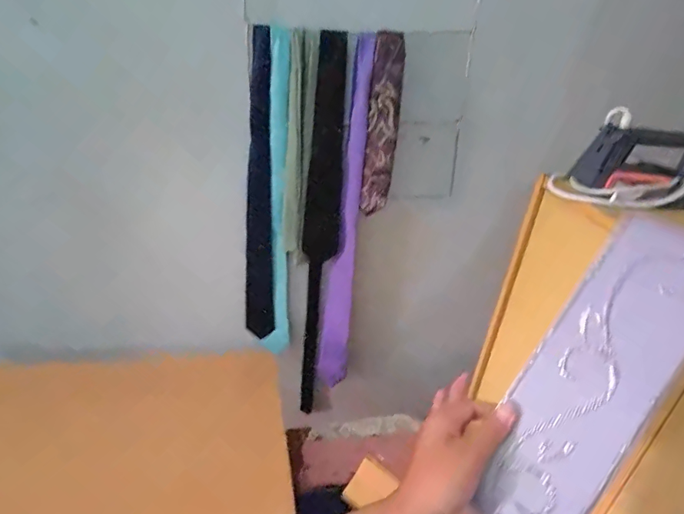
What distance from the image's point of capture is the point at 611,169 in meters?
0.692

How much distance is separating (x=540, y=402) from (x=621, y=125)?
51.4cm

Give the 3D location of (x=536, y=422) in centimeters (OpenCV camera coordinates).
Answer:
(15.6, 13.3, 35.5)

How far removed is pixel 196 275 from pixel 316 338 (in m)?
0.383

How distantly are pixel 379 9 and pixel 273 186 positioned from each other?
43.6cm

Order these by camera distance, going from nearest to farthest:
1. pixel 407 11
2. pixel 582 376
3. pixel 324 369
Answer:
pixel 582 376
pixel 407 11
pixel 324 369

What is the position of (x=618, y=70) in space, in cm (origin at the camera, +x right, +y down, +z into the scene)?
(61.9, -41.7, 99.0)

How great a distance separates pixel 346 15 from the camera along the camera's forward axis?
91.7 centimetres

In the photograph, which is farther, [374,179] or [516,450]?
[374,179]

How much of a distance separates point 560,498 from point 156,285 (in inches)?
31.21

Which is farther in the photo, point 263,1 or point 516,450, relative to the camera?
point 263,1

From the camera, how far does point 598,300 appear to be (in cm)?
36.7

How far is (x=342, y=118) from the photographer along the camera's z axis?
0.918 m

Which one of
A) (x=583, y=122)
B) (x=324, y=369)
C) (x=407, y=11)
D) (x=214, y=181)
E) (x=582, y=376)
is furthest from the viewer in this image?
(x=324, y=369)

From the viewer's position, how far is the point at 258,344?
1.176 metres

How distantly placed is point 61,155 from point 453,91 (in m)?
0.808

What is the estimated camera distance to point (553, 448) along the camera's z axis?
1.135 feet

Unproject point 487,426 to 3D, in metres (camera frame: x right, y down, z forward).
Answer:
(0.118, 0.137, 0.357)

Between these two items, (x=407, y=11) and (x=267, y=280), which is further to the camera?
(x=267, y=280)

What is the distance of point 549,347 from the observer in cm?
36.7

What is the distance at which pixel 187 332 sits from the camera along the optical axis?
1046mm

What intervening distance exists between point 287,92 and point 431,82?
0.290 m

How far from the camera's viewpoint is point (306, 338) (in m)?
1.190
